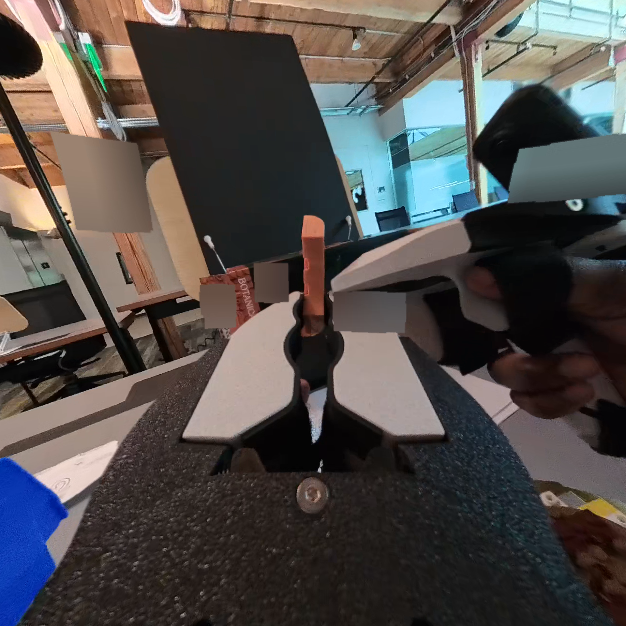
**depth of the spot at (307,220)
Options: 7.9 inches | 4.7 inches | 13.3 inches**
4.7 inches

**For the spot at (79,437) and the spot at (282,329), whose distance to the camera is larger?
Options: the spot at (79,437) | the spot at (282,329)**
the spot at (79,437)

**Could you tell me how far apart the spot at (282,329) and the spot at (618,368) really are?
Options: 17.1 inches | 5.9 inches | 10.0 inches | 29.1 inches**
5.9 inches

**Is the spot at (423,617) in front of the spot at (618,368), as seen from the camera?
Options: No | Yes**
Yes

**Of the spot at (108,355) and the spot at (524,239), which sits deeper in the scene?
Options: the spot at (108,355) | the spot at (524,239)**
the spot at (108,355)

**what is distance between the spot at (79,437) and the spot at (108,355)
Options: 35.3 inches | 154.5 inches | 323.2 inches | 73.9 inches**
154.5 inches

